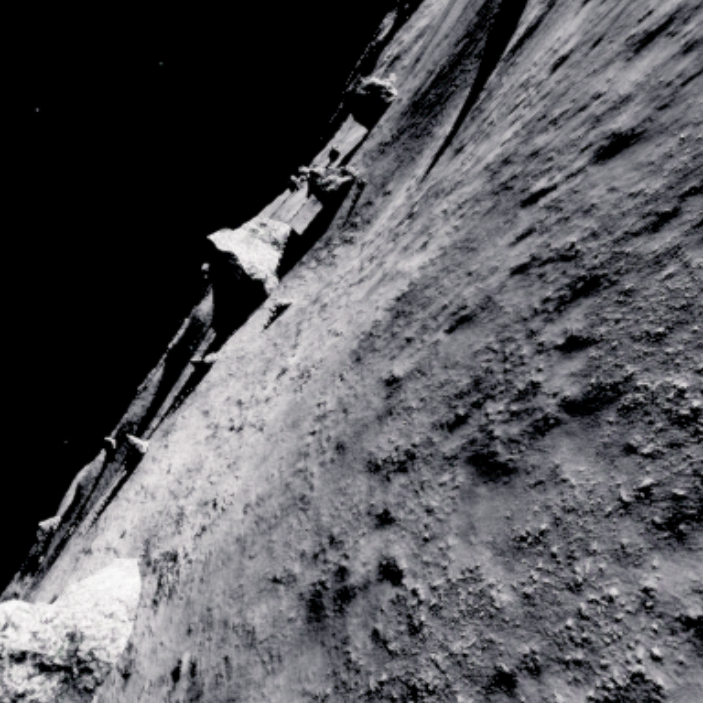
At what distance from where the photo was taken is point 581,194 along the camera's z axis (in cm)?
984

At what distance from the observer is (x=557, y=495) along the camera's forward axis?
21.0 ft

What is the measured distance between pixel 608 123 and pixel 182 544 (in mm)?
17874

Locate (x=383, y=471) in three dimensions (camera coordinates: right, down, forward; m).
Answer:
(0.61, 2.15, 10.61)

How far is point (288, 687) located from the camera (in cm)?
921

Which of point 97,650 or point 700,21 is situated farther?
point 97,650

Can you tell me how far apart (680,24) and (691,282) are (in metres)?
6.58

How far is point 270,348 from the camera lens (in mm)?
37979

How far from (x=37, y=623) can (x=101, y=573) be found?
4.21 metres

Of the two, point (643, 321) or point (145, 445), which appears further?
point (145, 445)

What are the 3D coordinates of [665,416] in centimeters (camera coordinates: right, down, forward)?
(311, 64, 566)

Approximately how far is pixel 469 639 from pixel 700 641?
2.66 metres

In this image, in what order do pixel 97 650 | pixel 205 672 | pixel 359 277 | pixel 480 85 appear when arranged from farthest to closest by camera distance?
pixel 480 85
pixel 359 277
pixel 97 650
pixel 205 672

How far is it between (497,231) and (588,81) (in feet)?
13.3

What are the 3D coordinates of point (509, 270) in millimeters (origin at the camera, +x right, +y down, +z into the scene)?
(2974, -1527, 10755)

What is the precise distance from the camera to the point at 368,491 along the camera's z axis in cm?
1066

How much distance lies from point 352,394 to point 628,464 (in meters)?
9.64

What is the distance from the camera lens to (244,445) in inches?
887

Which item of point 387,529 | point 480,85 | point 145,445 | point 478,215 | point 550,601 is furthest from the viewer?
point 145,445

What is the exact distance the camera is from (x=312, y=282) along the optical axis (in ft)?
152

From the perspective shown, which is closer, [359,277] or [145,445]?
[359,277]

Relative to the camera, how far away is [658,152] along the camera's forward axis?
8373 mm

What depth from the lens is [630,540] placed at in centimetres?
527
